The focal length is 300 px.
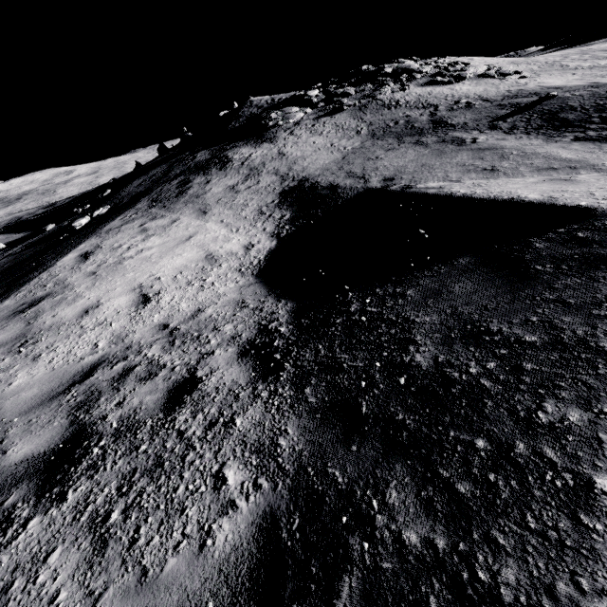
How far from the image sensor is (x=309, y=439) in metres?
2.49

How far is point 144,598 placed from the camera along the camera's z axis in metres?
1.72

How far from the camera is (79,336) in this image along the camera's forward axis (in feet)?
17.7

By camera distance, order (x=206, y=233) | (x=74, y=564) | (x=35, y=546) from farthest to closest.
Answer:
(x=206, y=233), (x=35, y=546), (x=74, y=564)

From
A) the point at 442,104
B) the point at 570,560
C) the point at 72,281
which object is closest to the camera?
the point at 570,560

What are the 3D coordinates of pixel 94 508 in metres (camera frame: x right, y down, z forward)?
(-1.59, 1.56, 2.31)

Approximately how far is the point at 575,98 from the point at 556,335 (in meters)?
15.9

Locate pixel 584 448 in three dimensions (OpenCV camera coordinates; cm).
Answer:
(154, 79, 167)

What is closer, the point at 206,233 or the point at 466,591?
the point at 466,591

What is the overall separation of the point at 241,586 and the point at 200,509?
1.99 feet

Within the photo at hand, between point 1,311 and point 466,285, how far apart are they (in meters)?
9.37

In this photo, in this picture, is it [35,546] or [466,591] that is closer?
[466,591]

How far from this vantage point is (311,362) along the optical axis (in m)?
3.47

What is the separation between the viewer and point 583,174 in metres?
6.48

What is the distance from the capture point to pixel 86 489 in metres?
2.49

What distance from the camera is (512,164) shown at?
8.03 metres

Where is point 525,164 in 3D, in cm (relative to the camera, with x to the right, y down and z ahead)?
(571, -356, 779)

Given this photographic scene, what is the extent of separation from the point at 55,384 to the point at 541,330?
579cm

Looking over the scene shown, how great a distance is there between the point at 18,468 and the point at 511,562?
156 inches

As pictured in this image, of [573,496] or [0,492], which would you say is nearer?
[573,496]

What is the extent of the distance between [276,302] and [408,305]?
8.25 feet

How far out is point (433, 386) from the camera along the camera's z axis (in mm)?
2463

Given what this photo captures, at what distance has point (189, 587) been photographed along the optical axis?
5.66 ft
